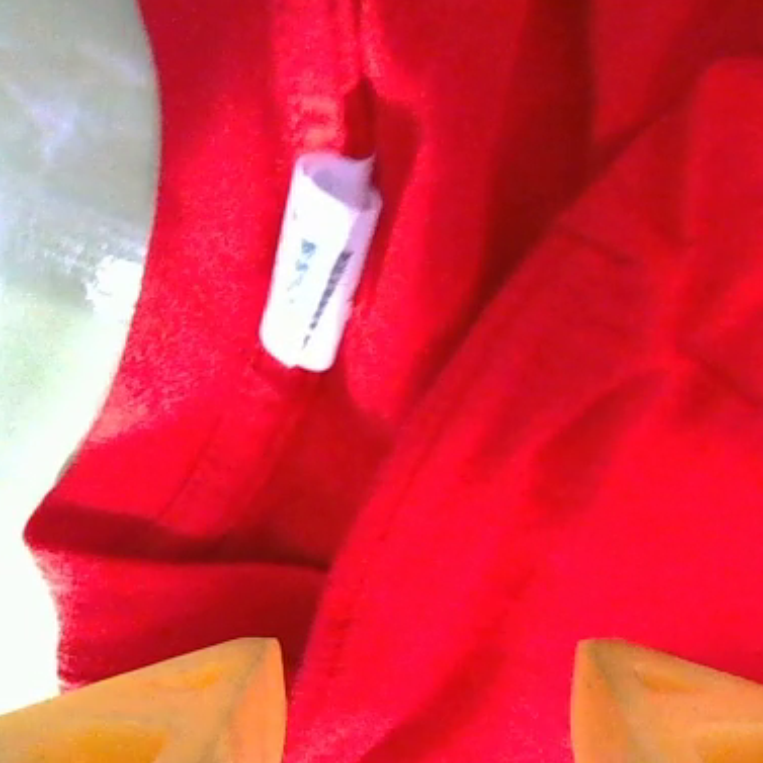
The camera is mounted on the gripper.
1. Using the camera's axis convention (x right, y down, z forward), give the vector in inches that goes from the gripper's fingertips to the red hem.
0.1, 1.2, 2.1
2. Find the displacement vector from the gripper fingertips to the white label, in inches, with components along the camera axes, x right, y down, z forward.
-0.6, -1.8, 0.7
